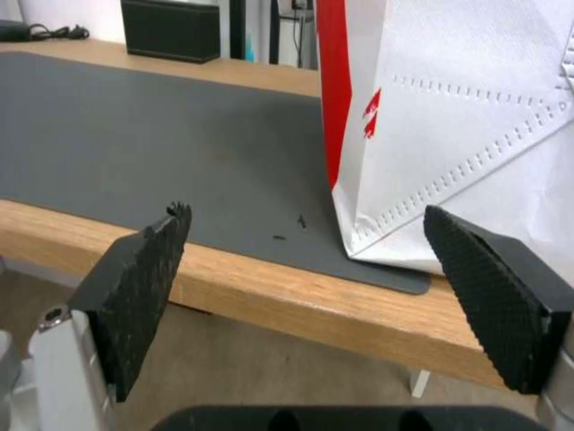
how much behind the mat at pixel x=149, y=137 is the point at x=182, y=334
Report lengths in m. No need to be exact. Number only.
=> 0.83
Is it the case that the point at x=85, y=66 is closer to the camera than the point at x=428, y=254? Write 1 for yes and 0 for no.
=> 0
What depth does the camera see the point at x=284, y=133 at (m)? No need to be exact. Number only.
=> 0.44
